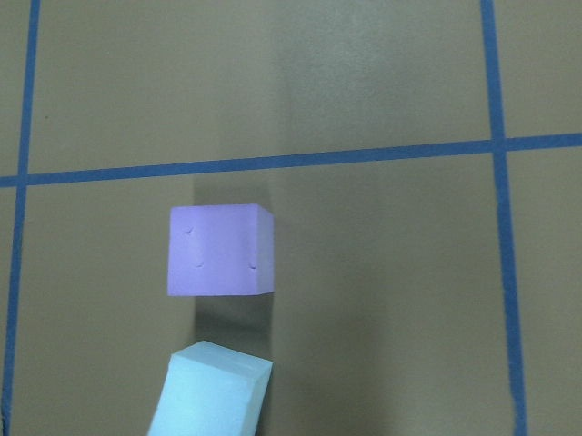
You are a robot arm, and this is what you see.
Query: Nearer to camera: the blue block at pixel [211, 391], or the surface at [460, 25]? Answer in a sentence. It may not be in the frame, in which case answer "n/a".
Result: Between the surface at [460, 25] and the blue block at pixel [211, 391], the nearer to the camera turns out to be the blue block at pixel [211, 391].
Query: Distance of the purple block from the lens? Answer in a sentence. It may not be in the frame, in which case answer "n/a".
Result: The camera sees the purple block at a depth of 27.7cm.
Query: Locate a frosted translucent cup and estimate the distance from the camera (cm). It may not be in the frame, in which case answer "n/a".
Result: n/a
